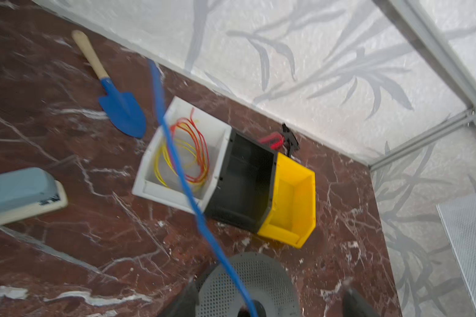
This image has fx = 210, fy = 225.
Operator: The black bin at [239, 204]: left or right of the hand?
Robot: left
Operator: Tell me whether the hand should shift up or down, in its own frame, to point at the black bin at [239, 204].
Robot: Move down.
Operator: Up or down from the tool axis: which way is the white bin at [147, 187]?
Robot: Shift down.
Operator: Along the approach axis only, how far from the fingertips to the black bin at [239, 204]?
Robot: The black bin at [239, 204]: 34.3 cm.
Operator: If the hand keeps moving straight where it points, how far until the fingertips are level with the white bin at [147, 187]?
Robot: Estimated 24.8 cm.
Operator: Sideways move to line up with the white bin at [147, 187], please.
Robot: 19.9 cm to the left, roughly.
